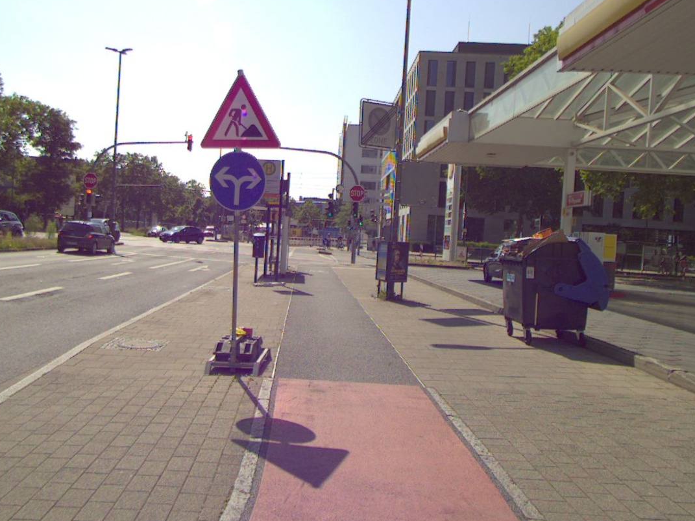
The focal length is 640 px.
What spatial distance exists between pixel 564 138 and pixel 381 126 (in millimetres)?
11816

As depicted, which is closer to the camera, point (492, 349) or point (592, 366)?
point (592, 366)

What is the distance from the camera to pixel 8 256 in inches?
769

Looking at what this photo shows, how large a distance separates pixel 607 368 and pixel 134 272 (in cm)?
1428

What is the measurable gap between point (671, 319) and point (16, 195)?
75454 millimetres

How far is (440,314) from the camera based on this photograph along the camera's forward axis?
1183cm

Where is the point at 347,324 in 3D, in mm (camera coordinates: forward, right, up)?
(9976, -25, -942)

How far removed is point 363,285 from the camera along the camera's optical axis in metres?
17.1

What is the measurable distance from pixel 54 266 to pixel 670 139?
26589mm

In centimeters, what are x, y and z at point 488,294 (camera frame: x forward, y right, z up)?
(1612, 337, -77)

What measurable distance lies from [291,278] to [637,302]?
876 cm

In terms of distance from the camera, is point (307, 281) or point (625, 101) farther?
point (625, 101)

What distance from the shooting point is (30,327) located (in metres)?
8.38

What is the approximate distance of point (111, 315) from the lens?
1022 centimetres

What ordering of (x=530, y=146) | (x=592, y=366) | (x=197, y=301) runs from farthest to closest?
1. (x=530, y=146)
2. (x=197, y=301)
3. (x=592, y=366)

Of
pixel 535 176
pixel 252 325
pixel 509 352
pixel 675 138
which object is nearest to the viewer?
pixel 509 352

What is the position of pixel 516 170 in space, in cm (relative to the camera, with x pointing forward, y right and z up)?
(7156, 1800, 939)

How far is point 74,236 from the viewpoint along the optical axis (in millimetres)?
27155

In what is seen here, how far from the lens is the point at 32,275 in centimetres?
1488

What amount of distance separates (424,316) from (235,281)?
6.62 metres

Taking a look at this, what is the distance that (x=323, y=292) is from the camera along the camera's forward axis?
14.6 meters

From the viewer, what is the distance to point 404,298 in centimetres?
1433

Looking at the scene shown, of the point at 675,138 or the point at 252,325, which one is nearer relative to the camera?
the point at 252,325
